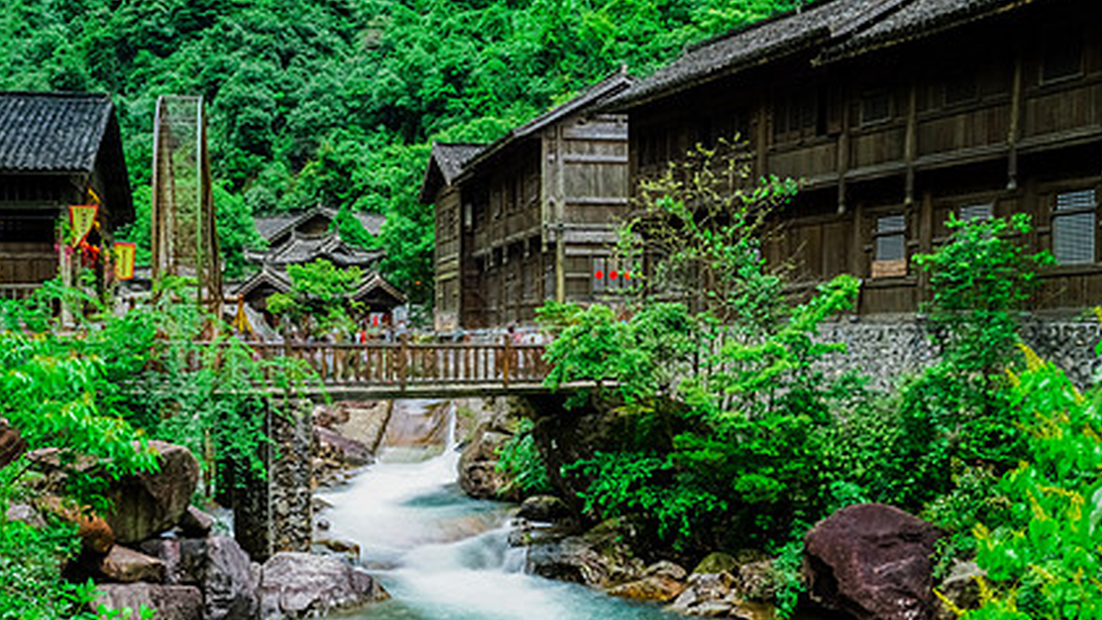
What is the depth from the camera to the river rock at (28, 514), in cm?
755.7
